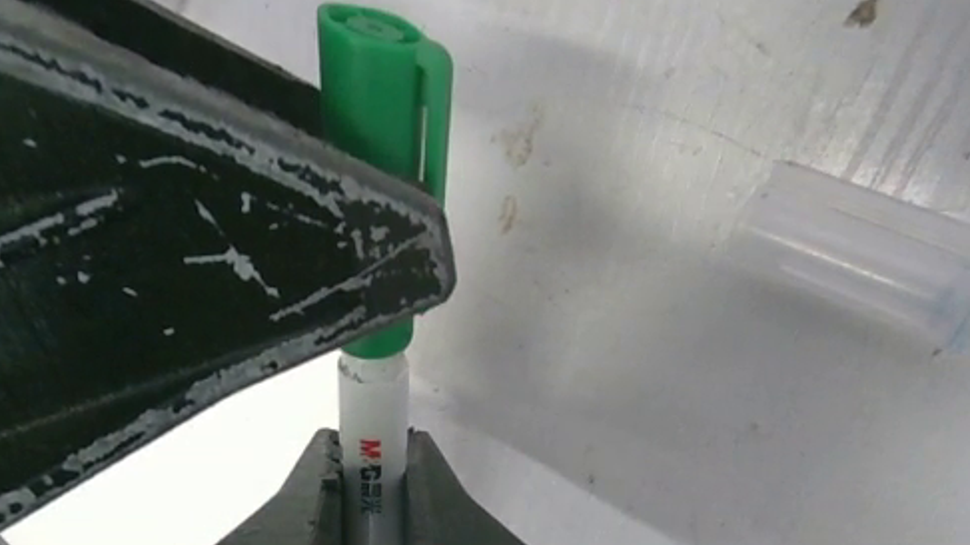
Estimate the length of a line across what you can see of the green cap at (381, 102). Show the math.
Physical span ≈ 1.4 cm
Edge pixels: (321, 100), (449, 106)
Span in the image = √((449 - 321)² + (106 - 100)²) = 128 px
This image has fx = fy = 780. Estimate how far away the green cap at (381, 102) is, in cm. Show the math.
Distance from the camera = focal length · physical span / span in the image = 780 · 1.4 / 128 = 8.5 cm
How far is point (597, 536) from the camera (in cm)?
14.2
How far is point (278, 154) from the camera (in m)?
0.073
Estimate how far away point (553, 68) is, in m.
0.131
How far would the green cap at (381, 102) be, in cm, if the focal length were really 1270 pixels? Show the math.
Distance from the camera = focal length · physical span / span in the image = 1270 · 1.4 / 128 = 13.9 cm
